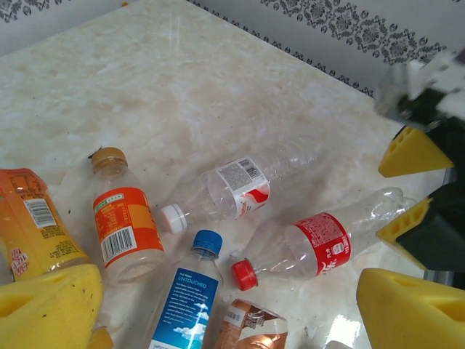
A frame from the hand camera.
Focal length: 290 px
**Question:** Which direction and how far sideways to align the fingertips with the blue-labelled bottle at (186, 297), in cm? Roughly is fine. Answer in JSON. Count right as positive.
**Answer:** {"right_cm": -4}

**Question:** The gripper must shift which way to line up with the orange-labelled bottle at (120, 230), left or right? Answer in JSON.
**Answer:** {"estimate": "left"}

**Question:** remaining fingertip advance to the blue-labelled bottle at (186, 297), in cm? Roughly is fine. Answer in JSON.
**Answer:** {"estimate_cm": 11}

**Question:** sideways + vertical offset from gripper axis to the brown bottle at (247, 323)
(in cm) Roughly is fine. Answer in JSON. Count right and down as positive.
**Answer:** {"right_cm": 2, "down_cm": 15}

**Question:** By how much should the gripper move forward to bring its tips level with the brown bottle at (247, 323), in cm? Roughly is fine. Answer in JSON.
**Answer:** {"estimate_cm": 9}

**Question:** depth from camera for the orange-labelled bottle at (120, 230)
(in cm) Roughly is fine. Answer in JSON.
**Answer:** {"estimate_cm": 27}

